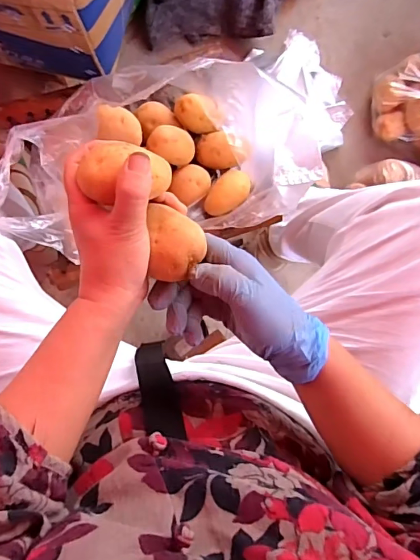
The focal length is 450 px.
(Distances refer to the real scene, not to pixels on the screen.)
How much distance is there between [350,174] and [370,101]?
0.144m

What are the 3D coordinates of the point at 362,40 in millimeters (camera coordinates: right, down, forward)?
(293, -469, 885)

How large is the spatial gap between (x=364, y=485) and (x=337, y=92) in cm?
75.6

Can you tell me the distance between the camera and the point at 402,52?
896 millimetres

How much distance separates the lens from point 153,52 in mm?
868

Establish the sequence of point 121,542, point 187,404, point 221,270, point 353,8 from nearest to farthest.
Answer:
point 121,542
point 221,270
point 187,404
point 353,8

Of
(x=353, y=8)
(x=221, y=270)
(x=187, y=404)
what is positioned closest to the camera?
(x=221, y=270)

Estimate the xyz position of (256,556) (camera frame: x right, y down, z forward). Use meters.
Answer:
(0.026, 0.159, 0.265)

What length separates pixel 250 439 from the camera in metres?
0.370

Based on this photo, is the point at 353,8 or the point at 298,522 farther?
the point at 353,8

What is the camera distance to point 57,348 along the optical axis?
314 mm

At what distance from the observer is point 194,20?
0.866 meters

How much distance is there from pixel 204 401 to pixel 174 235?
15.9cm

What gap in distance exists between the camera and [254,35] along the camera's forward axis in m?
0.850

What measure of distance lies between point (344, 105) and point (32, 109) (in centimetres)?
60.1

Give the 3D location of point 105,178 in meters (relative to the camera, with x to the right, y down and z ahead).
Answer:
(-0.071, -0.069, 0.296)

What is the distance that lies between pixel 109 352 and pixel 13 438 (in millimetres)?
87

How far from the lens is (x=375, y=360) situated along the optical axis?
1.451 ft

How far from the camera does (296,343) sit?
0.332 metres

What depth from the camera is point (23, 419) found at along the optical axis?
0.301 m

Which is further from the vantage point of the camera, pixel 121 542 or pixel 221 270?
pixel 221 270

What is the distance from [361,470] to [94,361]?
0.745 feet
